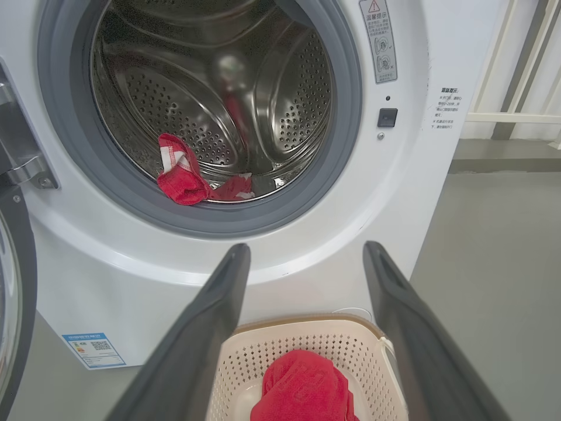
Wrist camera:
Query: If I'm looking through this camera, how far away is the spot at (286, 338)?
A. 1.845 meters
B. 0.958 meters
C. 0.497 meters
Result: C. 0.497 meters
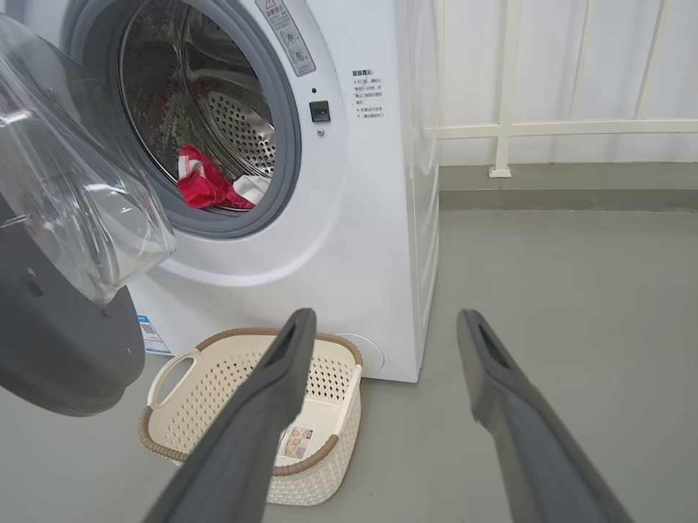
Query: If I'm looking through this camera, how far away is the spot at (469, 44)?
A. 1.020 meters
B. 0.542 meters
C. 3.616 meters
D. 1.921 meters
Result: A. 1.020 meters
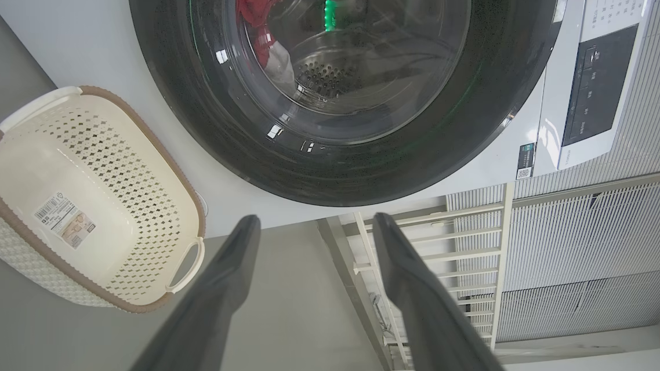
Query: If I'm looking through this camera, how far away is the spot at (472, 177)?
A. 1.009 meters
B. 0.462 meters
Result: B. 0.462 meters
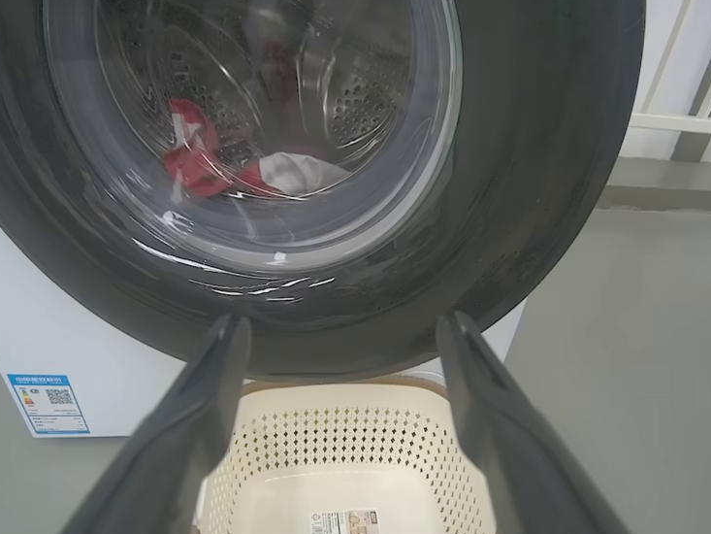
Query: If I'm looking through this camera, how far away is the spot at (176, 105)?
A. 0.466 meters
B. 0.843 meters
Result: A. 0.466 meters
